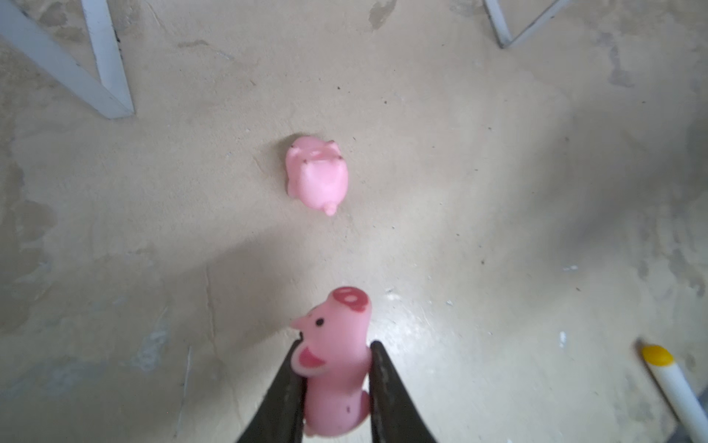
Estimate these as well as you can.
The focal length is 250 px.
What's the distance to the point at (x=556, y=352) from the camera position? It's roughly 7.1 inches from the lens.
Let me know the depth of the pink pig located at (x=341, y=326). The depth is 3.2 inches.
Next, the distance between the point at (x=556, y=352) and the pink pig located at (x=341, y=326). Around 7.7 inches, point to point.
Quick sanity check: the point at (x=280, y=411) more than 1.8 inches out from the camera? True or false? True
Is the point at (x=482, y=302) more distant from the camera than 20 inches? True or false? False
